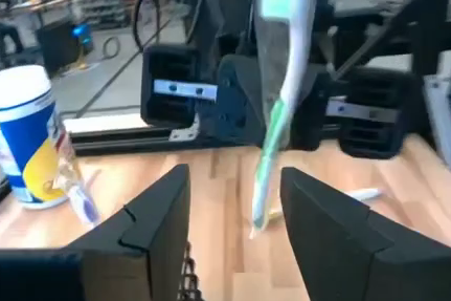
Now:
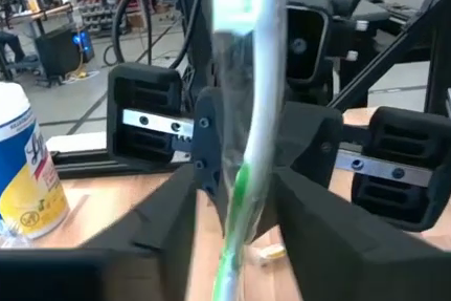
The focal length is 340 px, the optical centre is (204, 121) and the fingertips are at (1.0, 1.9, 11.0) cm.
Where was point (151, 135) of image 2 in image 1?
[177, 101]
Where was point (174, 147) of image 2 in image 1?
[196, 110]
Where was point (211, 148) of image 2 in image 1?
[233, 102]
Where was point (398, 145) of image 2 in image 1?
[372, 95]
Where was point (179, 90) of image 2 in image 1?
[199, 64]
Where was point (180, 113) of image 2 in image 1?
[201, 81]
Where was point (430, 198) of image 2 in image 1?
[395, 133]
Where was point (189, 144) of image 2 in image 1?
[210, 106]
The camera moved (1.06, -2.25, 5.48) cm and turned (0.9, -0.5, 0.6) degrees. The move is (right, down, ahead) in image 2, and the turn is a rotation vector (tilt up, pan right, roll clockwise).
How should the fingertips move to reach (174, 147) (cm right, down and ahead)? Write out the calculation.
Match in image 1: (196, 110)
Lens distortion: small
Corrected for the turn = (196, 110) rotated by (-0.9, 0.5, -0.6) degrees = (199, 115)
Parallax in y = 115 − 147 = -32 px
Pixels from centre = 115 − 121 = -6 px
Depth = (focal length × move down − pixels from centre × move ahead) ÷ parallax = (340 × (-2.25) − (-6) × 5.48) ÷ (-32) = (-765 − (-32.88)) ÷ (-32) = -732.12 ÷ (-32) = 22.9 cm
Right of the camera = (x − centre x) × depth ÷ focal length = (174 − 204) × 22.9 ÷ 340 = -2.0 cm
Down from the camera = (y − centre y) × depth ÷ focal length = (147 − 121) × 22.9 ÷ 340 = 1.8 cm
From the fingertips = (right, down, depth) − fingertips = (-2.0, 1.8, 22.9) − (1.0, 1.9, 11.0) = (-3.0, -0.1, 11.9) cm
Is that point where the fingertips would close? no
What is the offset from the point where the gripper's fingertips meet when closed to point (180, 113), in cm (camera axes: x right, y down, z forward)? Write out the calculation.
Match in image 1: (201, 81)
Lens distortion: small
Corrected for the turn = (201, 81) rotated by (-0.9, 0.5, -0.6) degrees = (204, 86)
Parallax in y = 86 − 113 = -27 px
Pixels from centre = 86 − 121 = -35 px
Depth = (focal length × move down − pixels from centre × move ahead) ÷ parallax = (340 × (-2.25) − (-35) × 5.48) ÷ (-27) = (-765 − (-191.8)) ÷ (-27) = -573.2 ÷ (-27) = 21.2 cm
Right of the camera = (x − centre x) × depth ÷ focal length = (180 − 204) × 21.2 ÷ 340 = -1.5 cm
Down from the camera = (y − centre y) × depth ÷ focal length = (113 − 121) × 21.2 ÷ 340 = -0.5 cm
From the fingertips = (right, down, depth) − fingertips = (-1.5, -0.5, 21.2) − (1.0, 1.9, 11.0) = (-2.5, -2.4, 10.2) cm
Is that point where the fingertips would close? no
